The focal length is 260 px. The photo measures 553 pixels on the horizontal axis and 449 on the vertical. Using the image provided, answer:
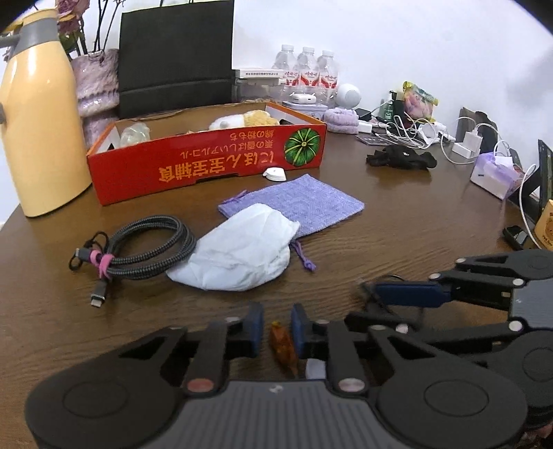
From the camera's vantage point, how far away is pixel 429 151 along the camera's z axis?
568 mm

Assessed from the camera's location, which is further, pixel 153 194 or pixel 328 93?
pixel 328 93

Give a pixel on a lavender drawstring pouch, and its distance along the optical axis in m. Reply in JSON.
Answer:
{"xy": [304, 200], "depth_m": 0.281}

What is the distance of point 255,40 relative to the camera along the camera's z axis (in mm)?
492

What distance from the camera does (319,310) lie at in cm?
17.4

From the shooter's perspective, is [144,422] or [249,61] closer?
[144,422]

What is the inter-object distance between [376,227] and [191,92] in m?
0.463

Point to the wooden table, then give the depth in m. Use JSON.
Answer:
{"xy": [397, 221], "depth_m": 0.272}

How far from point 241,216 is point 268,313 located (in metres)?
0.098

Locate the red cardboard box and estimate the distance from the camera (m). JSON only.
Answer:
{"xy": [207, 166], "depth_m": 0.297}

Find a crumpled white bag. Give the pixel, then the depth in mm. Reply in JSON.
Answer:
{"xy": [242, 250], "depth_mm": 196}

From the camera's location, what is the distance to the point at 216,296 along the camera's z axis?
17.8 cm

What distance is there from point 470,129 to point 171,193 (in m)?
1.272

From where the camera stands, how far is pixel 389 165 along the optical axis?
411mm

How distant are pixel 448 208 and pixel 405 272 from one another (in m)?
0.192

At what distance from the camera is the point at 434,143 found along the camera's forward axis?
2.153 feet

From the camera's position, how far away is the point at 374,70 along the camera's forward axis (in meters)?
0.630

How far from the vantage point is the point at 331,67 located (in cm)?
57.2

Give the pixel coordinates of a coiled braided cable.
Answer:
(149, 247)

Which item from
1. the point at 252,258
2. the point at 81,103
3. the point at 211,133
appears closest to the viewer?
the point at 252,258

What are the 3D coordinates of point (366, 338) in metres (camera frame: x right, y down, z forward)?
(0.034, 0.034, 0.089)

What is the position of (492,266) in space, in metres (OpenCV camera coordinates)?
(0.136, 0.011, 0.120)

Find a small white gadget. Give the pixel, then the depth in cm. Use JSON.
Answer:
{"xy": [274, 173], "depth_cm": 32.3}
